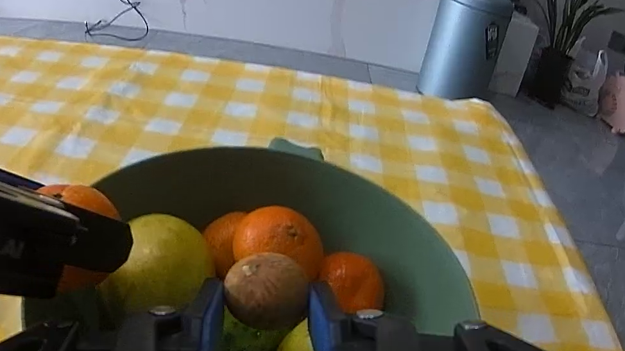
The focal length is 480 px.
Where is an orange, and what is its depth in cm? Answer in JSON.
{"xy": [280, 230], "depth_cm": 22.0}
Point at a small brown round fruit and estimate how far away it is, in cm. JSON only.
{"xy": [265, 288], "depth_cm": 13.5}
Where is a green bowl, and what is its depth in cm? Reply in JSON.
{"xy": [205, 183], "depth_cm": 26.2}
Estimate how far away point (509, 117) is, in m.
1.53
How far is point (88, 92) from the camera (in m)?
0.46
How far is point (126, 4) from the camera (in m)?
1.65
